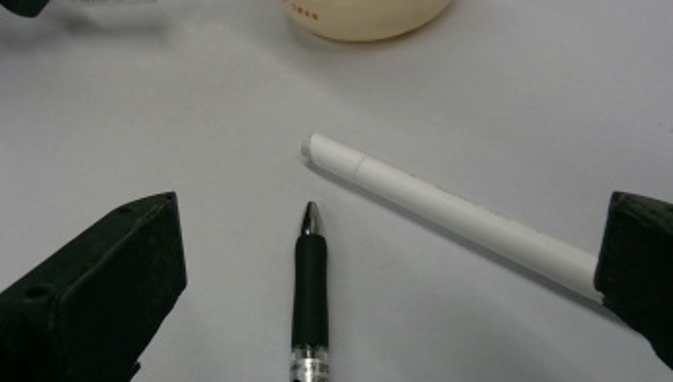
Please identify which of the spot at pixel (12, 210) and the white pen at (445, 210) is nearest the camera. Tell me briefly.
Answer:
The white pen at (445, 210) is closest.
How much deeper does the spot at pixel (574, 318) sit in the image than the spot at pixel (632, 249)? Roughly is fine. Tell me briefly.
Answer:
Roughly 5 centimetres.
